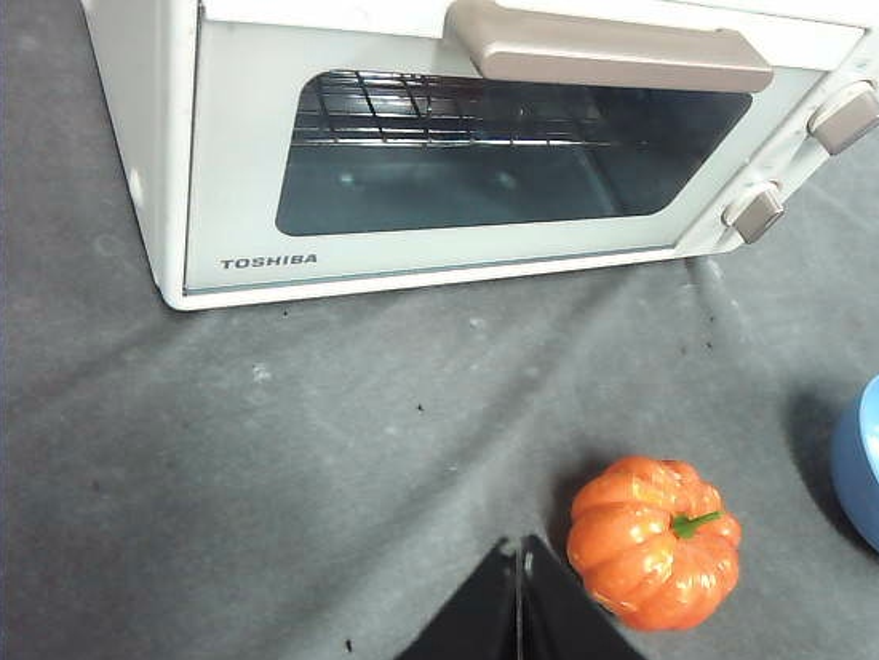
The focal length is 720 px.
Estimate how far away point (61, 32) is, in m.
0.40
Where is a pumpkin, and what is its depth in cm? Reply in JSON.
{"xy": [656, 536], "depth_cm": 33.5}
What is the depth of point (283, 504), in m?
0.32
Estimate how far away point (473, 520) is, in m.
0.36
